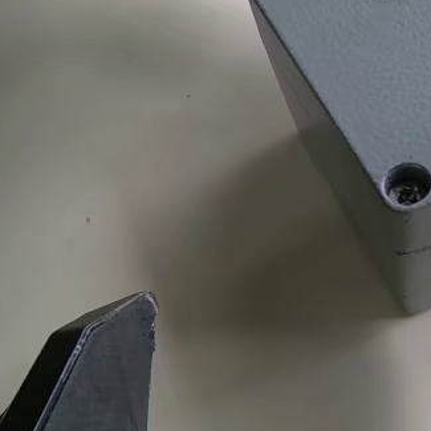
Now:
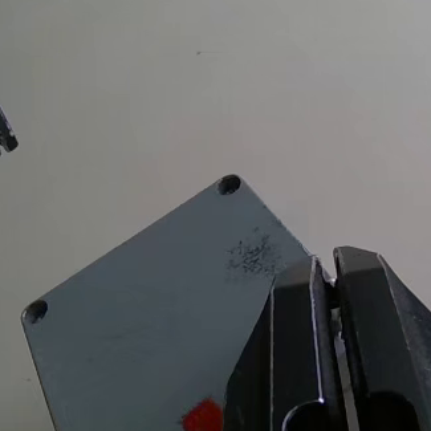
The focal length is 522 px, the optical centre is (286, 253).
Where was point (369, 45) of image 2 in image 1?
out of view
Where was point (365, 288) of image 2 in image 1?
on the gripper
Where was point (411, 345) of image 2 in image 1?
on the gripper
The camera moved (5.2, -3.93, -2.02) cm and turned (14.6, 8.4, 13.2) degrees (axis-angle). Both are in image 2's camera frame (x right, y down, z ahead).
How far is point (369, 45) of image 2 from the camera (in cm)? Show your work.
In image 1: out of view, so can't triangulate
Estimated depth: about 27.4 cm
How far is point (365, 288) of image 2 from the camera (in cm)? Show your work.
In image 1: it moves with the camera, so can't triangulate
Estimated depth: about 8.1 cm
